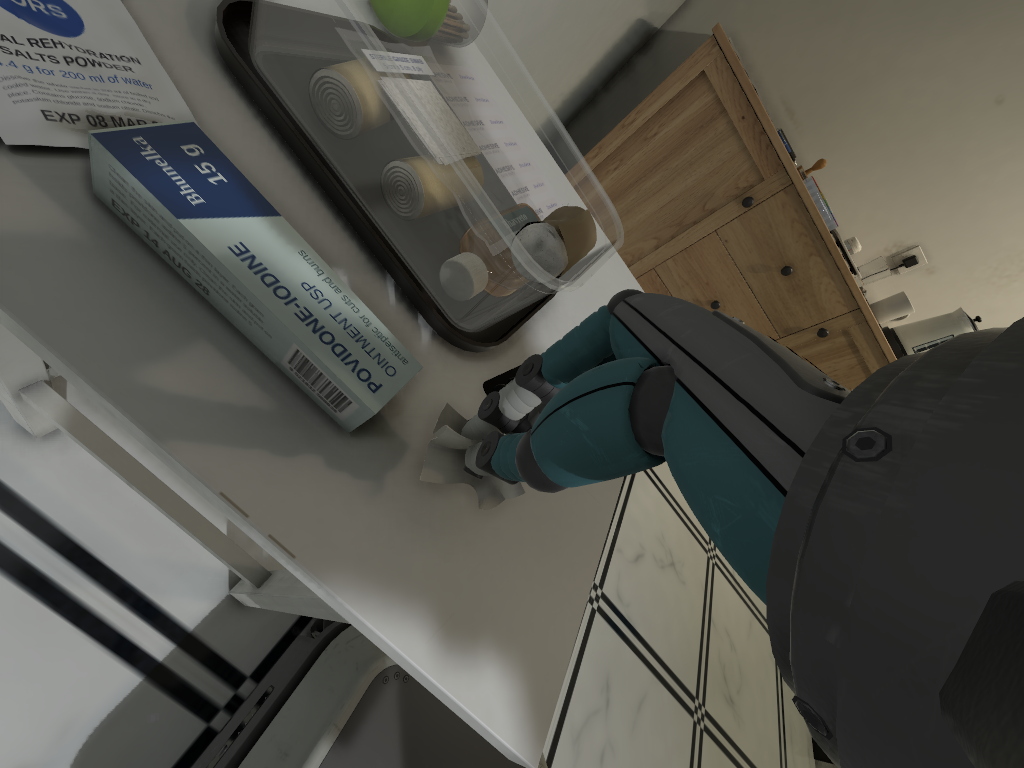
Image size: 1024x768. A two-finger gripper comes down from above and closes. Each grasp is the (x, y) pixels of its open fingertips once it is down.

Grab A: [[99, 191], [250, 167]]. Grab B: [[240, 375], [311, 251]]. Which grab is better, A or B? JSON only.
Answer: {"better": "B", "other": "off_balance"}

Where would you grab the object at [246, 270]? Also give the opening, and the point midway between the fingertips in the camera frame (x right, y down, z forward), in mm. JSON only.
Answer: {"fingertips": [[168, 343], [343, 268]], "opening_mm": 75, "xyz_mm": [-95, -33, 152]}

